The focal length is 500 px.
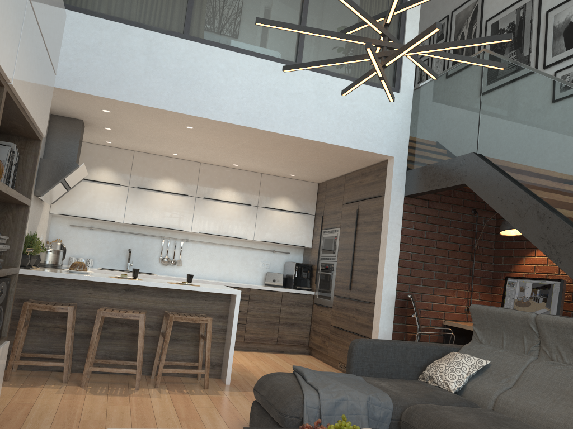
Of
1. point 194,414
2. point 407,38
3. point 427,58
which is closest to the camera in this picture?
point 194,414

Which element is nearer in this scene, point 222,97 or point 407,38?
point 222,97

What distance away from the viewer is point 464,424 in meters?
2.46

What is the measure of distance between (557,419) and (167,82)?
3.91 metres

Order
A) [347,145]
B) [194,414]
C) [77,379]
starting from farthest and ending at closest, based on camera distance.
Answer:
[347,145] > [77,379] > [194,414]

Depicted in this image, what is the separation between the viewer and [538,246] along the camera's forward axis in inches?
137

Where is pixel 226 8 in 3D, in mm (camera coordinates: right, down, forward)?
(-583, -1999, 4811)

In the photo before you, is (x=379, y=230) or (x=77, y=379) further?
(x=379, y=230)

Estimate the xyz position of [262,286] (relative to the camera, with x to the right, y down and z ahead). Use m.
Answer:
(-0.31, 0.95, 6.53)

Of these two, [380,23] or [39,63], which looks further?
[380,23]

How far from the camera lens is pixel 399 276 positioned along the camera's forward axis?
16.9 ft

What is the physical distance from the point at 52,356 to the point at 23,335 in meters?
0.29

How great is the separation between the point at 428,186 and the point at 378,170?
2.68 ft

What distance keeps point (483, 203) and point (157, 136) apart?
3715 millimetres

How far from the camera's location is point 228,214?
6.73m

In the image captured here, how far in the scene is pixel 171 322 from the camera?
4188mm

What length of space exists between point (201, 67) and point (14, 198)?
2580 millimetres

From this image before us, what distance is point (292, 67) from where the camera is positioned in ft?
8.26

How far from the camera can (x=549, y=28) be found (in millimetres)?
5233

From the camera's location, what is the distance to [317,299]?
663cm

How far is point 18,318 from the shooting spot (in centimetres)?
420

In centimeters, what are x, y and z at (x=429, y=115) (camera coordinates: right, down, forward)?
(147, -102, 509)

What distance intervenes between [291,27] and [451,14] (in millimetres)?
5669
